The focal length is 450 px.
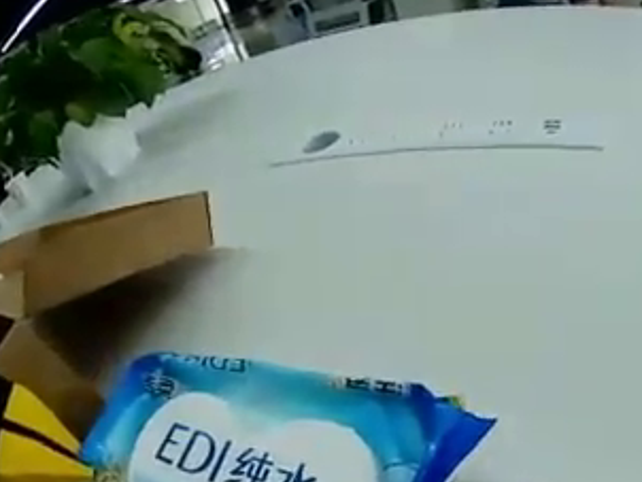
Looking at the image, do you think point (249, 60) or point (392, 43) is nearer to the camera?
point (392, 43)

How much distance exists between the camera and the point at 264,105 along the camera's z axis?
62.9 cm

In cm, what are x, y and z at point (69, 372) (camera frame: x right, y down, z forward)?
(-14.4, 6.4, 21.5)

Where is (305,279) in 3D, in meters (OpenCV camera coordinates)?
(-0.010, 0.023, 0.270)

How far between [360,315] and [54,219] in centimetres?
69.5

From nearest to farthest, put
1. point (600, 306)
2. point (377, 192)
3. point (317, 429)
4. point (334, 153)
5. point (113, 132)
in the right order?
point (317, 429) → point (600, 306) → point (377, 192) → point (334, 153) → point (113, 132)

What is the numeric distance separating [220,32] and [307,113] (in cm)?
585.7

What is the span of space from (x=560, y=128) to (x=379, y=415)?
282 mm

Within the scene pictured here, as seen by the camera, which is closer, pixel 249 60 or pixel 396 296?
pixel 396 296

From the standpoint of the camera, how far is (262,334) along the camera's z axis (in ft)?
0.804

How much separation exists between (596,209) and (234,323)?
8.82 inches

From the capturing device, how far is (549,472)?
128mm

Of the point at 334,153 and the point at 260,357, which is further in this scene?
the point at 334,153

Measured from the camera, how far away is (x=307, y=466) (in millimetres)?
130

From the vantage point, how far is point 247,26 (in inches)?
212.84

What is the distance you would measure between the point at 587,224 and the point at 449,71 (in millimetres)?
334

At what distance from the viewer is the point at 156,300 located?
0.323m

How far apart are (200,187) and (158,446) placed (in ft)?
1.112

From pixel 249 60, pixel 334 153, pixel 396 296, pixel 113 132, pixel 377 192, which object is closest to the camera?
pixel 396 296

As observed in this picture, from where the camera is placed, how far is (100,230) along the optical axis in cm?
23.7

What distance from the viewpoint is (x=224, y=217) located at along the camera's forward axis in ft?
1.250

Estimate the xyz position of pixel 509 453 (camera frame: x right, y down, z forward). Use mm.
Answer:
(68, 77, 140)

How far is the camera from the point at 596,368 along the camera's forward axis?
0.152 meters
